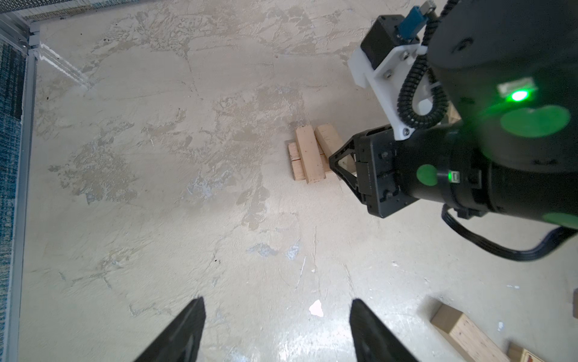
- Is the tower at (308, 158) within a radius of 40 cm around the gripper fingertips?
- yes
